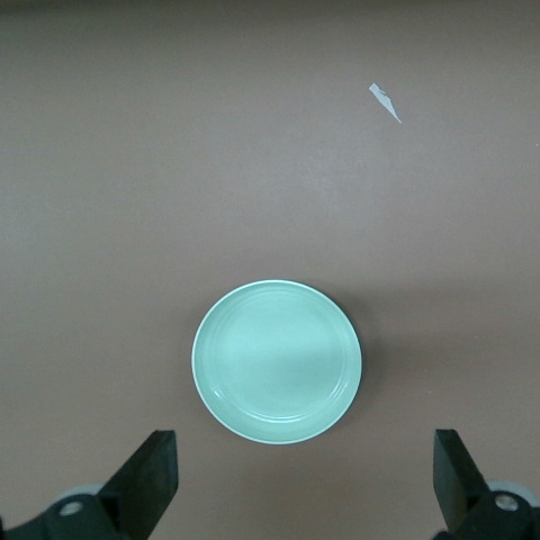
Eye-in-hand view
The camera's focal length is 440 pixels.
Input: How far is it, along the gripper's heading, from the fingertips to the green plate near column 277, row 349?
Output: 0.356 m
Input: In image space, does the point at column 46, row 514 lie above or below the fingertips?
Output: below
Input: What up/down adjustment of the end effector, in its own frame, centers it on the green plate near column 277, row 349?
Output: down by 0.059 m
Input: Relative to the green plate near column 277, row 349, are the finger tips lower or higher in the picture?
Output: lower
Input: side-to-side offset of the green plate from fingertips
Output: left by 0.059 m
